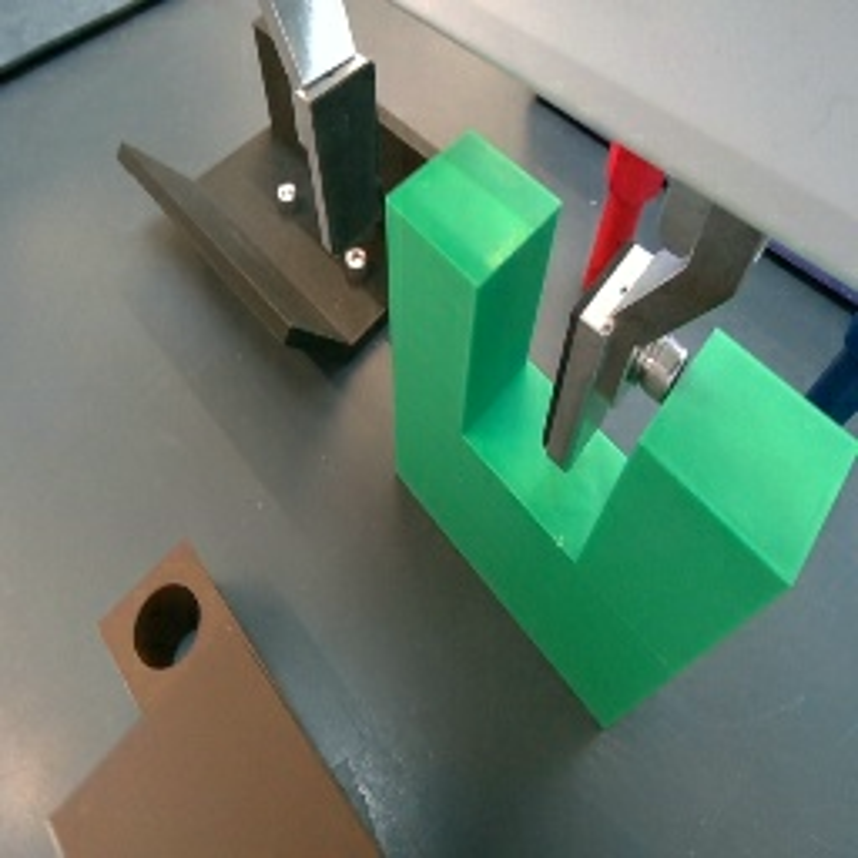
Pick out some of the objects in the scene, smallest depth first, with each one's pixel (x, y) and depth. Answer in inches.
1. brown block with hole: [212, 765]; 2.9 in
2. green U-shaped block: [621, 571]; 4.8 in
3. red plastic object: [631, 182]; 8.0 in
4. black angled bracket: [253, 216]; 10.2 in

